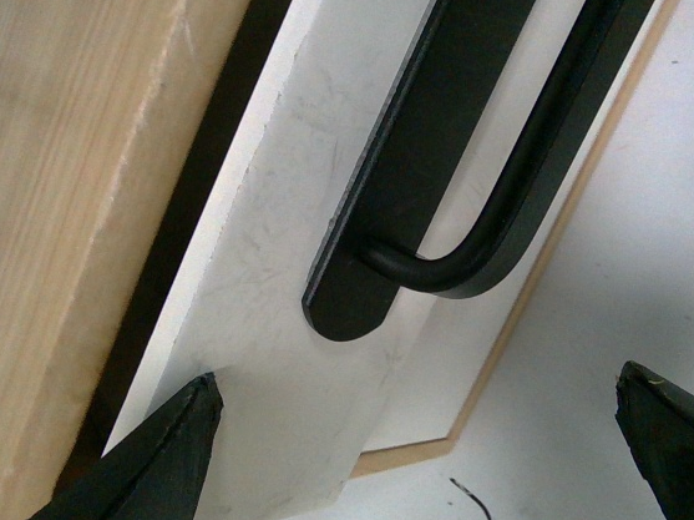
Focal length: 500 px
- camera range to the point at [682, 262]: 21.1 cm.
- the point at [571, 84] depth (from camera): 8.6 cm.
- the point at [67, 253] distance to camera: 10.3 cm.
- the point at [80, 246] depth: 9.9 cm.
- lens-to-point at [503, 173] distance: 8.8 cm.
